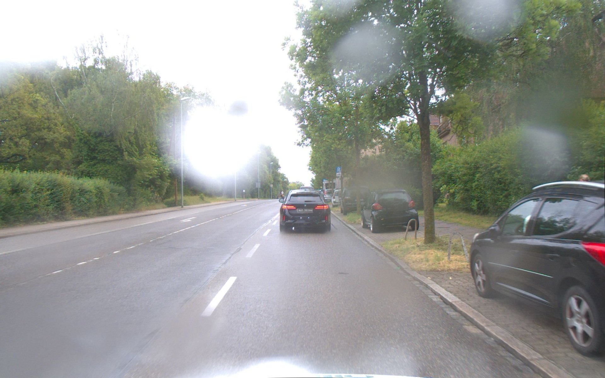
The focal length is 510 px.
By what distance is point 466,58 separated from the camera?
38.2 feet

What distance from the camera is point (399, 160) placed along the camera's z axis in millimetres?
30709

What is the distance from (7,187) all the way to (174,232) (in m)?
9.70

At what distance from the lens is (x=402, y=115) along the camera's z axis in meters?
12.0

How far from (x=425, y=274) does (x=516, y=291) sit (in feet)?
10.0

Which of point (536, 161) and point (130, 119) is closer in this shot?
point (536, 161)

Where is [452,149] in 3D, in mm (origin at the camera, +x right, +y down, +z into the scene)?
(7536, -1834, 26485)

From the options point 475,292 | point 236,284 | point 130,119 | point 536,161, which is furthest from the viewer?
point 130,119

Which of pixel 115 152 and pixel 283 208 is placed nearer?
pixel 283 208

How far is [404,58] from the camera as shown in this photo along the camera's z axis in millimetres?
10724

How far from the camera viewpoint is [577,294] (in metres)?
4.55

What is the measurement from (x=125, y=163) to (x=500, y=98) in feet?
87.8

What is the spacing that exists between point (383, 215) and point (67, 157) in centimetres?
3634

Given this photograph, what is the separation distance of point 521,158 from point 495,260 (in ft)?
32.9

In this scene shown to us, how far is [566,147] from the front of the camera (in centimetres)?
1384

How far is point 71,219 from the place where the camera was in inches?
1127

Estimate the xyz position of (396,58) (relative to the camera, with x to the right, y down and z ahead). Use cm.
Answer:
(190, -257, 1078)

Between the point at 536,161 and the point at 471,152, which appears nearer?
the point at 536,161

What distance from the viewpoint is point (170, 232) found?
18443 millimetres

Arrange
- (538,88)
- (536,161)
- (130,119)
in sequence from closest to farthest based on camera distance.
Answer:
(536,161)
(538,88)
(130,119)

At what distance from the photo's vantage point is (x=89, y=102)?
37010 mm

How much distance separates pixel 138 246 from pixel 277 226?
8.43 metres

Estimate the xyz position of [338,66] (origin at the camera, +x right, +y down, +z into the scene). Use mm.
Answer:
(684, -2517, 11277)
